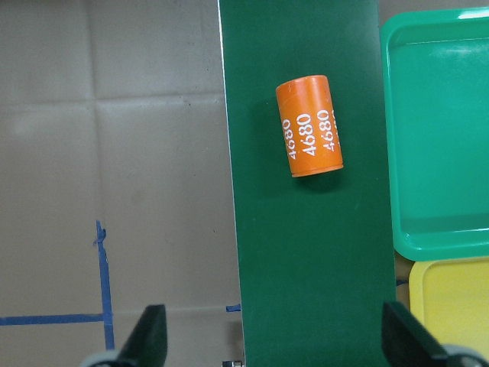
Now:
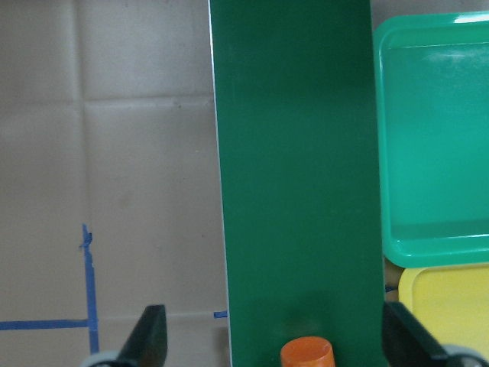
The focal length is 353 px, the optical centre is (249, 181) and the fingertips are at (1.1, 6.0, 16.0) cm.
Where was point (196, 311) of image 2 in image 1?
[209, 305]
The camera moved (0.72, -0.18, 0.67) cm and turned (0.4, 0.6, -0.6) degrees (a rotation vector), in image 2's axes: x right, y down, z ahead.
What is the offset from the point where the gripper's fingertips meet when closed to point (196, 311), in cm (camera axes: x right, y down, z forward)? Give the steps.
Match in image 1: (209, 305)
Lens distortion: small
Corrected for the turn = (209, 305) rotated by (-0.4, -0.6, 0.6) degrees = (204, 307)
Disparity in x = 204 − 196 = 8 px, too small to triangulate
Estimated depth ≈ 40.3 cm
Right of the camera = (x − centre x) × depth / focal length = (196 − 249) × 40.3 / 353 = -6.1 cm
Down from the camera = (y − centre y) × depth / focal length = (311 − 181) × 40.3 / 353 = 14.8 cm
Offset = (right, down, depth) − fingertips = (-6.1, 14.8, 40.3) − (1.1, 6.0, 16.0) = (-7.2, 8.8, 24.3) cm
Is that point where the fingertips would close? no
